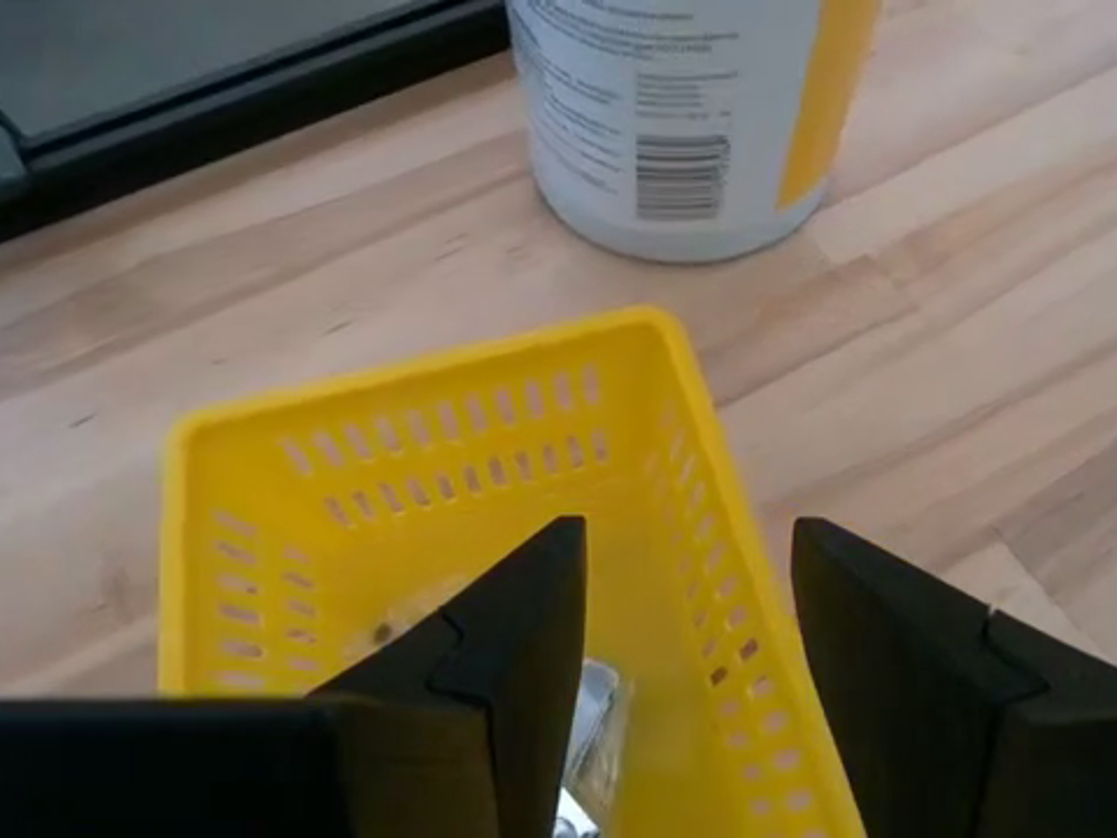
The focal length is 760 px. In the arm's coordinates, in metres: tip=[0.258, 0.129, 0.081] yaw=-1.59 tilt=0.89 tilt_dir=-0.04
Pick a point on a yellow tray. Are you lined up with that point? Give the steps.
Yellow tray: pixel (434, 503)
Spot straight below the gripper: (660, 687)
Error right in the picture ≈ -0.059 m
Error up in the picture ≈ 0.044 m
Picture right, in the arm's axes = (cos(yaw), sin(yaw)) = (cos(-1.59), sin(-1.59)) = (-0.019, -1.000)
Picture up, in the arm's axes = (-sin(yaw), cos(yaw)) = (1.000, -0.019)
Move = error right * picture right + error up * picture up = -0.059 * (-0.019, -1.000) + 0.044 * (1.000, -0.019) = (0.045, 0.058) m
Goal = tip + move = (0.258, 0.129) + (0.045, 0.058) = (0.303, 0.187) m
Distance to move = sqrt(0.045^2 + 0.058^2) = 0.073 m
Lined up (within 0.02 m)? 0.073 >= 0.02, so no
